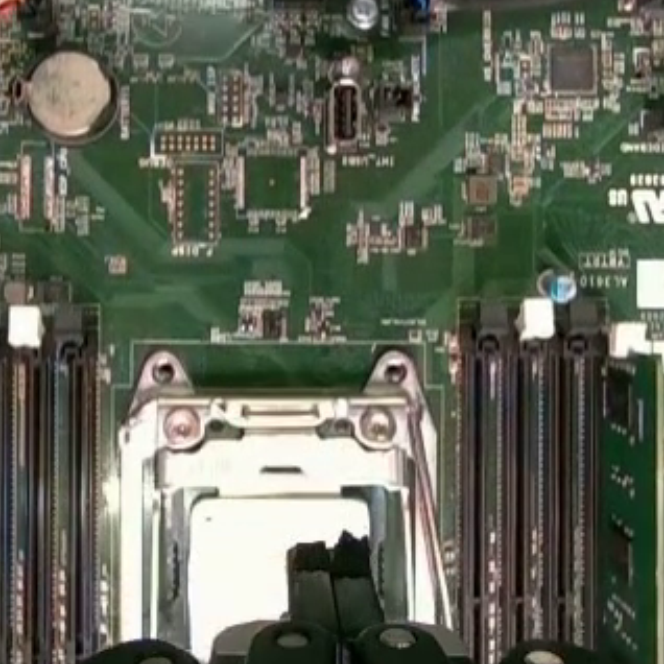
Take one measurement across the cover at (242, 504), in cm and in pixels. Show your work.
Real size: about 7.5 cm
Edges: (119, 505), (434, 503)
Size in pixels = sqrt((434 - 119)^2 + (505 - 503)^2) = 315 px
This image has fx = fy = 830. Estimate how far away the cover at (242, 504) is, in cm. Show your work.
Depth = focal length * real size / size in pixels = 830 * 7.5 / 315 = 19.8 cm
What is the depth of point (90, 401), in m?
0.198
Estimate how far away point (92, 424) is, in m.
0.198
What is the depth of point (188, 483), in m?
0.192
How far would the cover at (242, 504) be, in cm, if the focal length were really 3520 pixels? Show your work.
Depth = focal length * real size / size in pixels = 3520 * 7.5 / 315 = 83.8 cm
